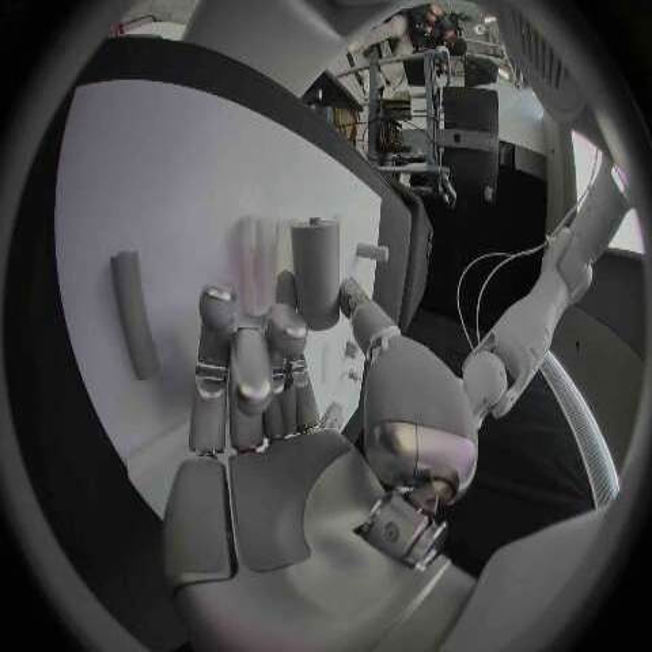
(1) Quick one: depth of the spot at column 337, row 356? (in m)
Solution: Looks like 0.263 meters.
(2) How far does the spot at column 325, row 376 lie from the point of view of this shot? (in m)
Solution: Roughly 0.249 meters.
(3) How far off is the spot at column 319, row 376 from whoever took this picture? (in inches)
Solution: I'd say 9.3 inches.
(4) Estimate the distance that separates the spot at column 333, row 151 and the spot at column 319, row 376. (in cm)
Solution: Somewhere around 22.0 centimeters.
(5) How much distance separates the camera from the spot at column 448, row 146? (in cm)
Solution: 66.4 centimeters from the camera.
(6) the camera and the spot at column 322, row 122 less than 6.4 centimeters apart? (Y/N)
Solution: N
